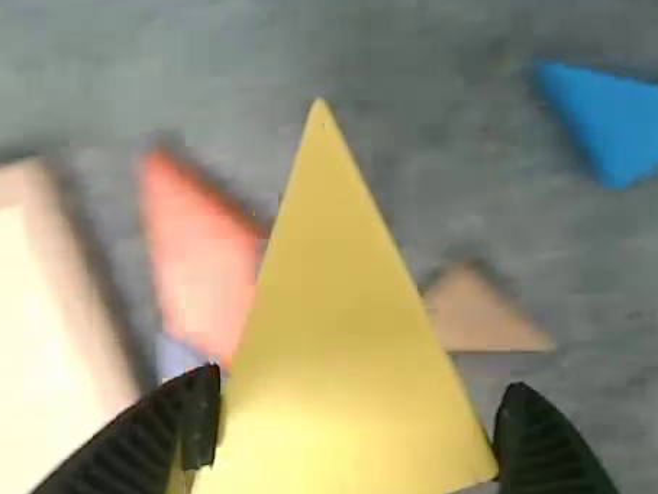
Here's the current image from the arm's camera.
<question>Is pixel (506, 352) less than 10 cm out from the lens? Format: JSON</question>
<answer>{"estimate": false}</answer>
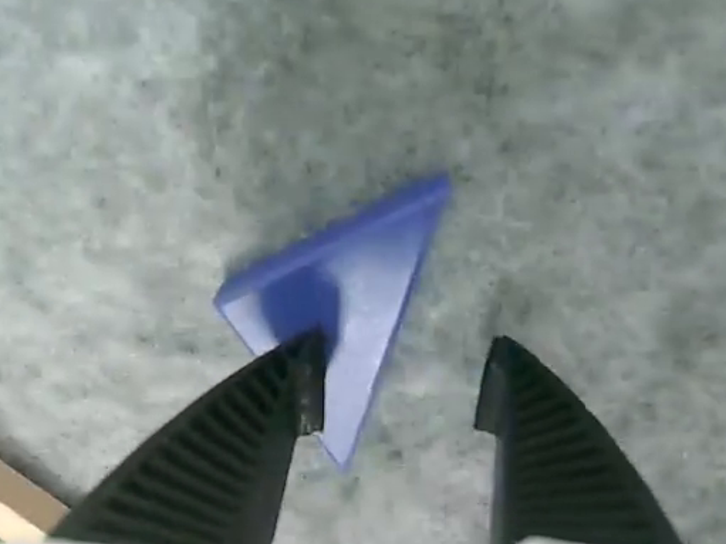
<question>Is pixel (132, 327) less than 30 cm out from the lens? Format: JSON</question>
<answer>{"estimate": true}</answer>
